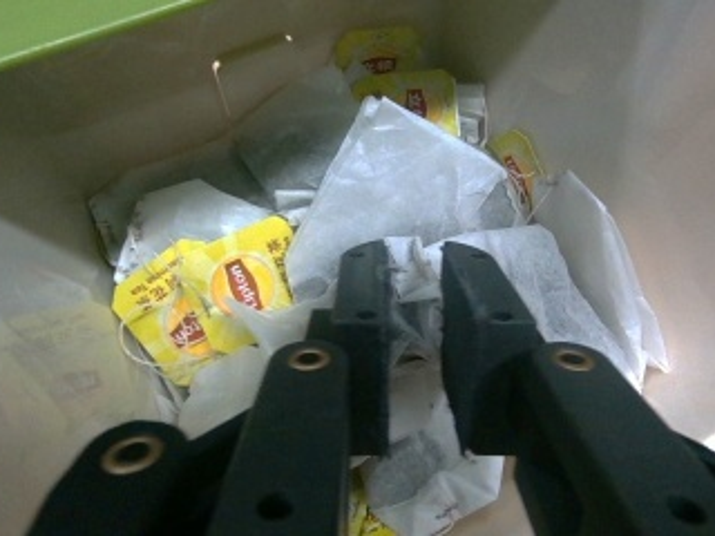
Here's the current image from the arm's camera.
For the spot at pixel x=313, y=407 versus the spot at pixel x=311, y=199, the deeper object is the spot at pixel x=311, y=199.
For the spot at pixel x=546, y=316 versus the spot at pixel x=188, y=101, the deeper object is the spot at pixel x=188, y=101.
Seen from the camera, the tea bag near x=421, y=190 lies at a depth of 11.1 centimeters.
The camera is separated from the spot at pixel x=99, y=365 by 10.8 centimeters.
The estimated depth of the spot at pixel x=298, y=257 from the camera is 11.5 centimeters.
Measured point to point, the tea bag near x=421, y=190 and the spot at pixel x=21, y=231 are 8.3 centimeters apart.
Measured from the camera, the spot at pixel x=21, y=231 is 9.7 centimeters away.
